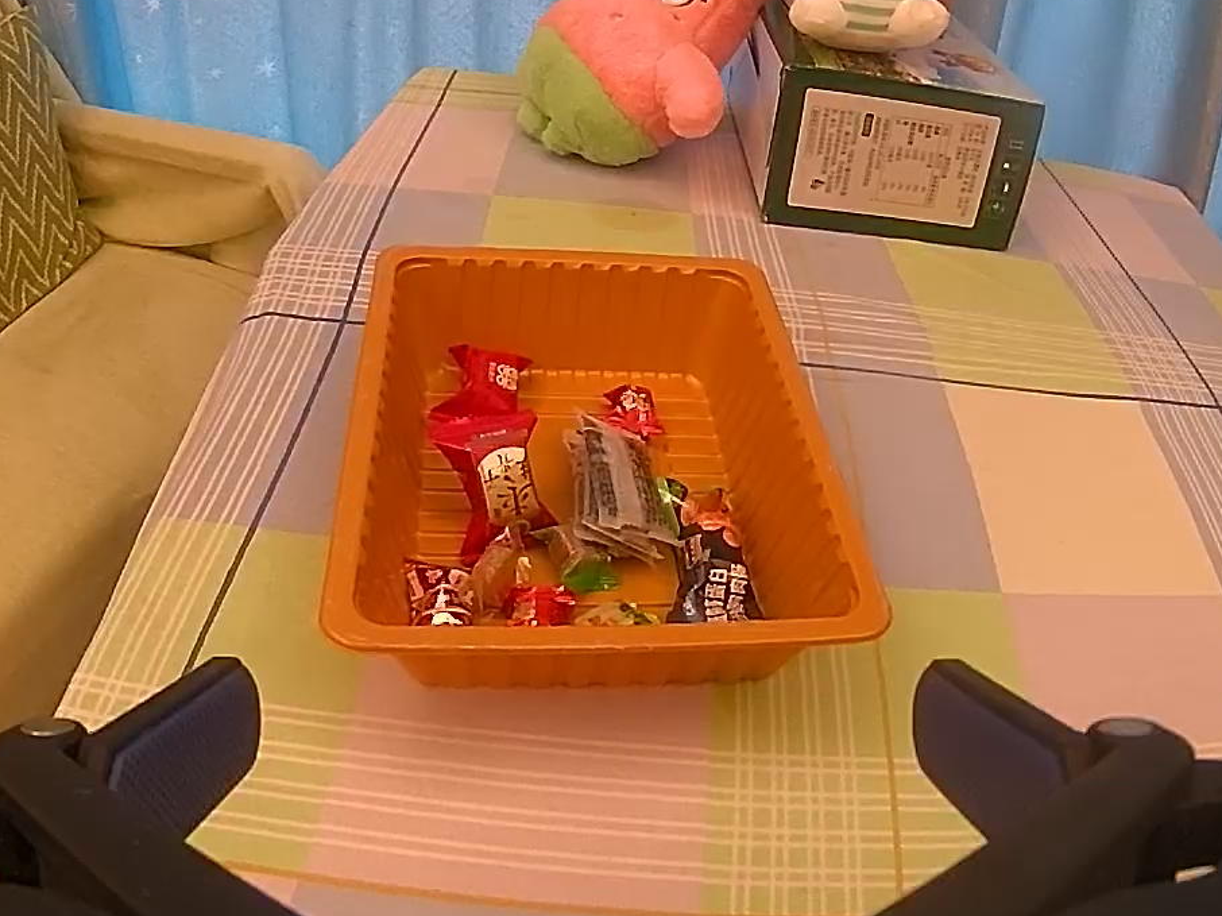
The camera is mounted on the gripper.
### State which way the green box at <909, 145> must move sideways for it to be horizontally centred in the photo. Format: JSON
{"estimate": "left"}

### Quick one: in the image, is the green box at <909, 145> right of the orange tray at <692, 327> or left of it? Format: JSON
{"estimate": "right"}

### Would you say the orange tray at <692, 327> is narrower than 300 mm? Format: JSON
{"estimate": true}

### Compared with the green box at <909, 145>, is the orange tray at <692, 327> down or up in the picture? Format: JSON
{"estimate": "down"}

